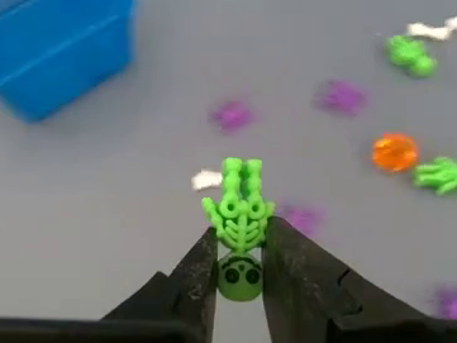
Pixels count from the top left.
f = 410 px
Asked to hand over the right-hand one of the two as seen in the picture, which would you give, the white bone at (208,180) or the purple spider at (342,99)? the purple spider
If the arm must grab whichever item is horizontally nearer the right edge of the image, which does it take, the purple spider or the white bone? the purple spider
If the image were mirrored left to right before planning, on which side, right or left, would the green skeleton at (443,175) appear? left
